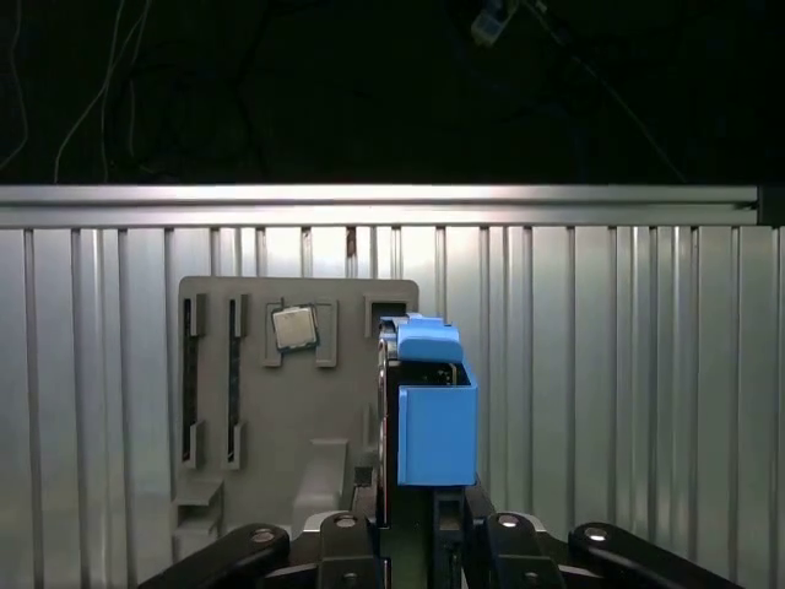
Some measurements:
(1) Using a heat-style depth colormap where near is light and far is dark, would the disk or the chip at column 292, row 327 be the lighter patch? Answer the disk or the chip at column 292, row 327.
Solution: the disk
(2) Would the chip at column 292, row 327 lead if the disk and the chip at column 292, row 327 got reeled in toward the camera together?
Solution: no
(3) To slide the chip at column 292, row 327 toward the disk, which way should I push it, right or left, from the camera's view?
Solution: right
(4) Which direction, right or left as seen in the image, should the chip at column 292, row 327 be nudged to get it farther from the disk?
Solution: left
